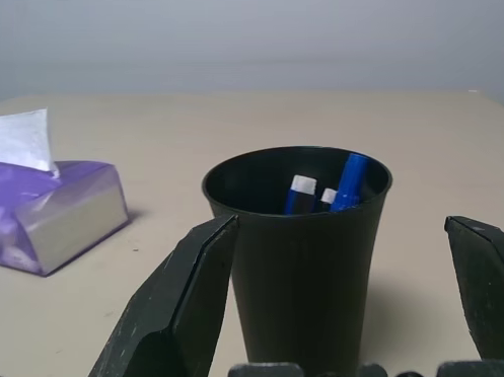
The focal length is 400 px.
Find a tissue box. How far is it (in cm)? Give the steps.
Pixel: (44, 218)
Opposite edges: (55, 177), (55, 269)
Apparent size = 269 - 177 = 92 px
Real size ≈ 7.2 cm
Depth = focal length * real size / apparent size = 400 * 7.2 / 92 = 31.3 cm
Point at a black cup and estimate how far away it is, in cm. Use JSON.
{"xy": [300, 269], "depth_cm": 15.2}
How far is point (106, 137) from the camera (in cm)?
66.2
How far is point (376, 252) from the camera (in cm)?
32.4
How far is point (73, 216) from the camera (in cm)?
32.6
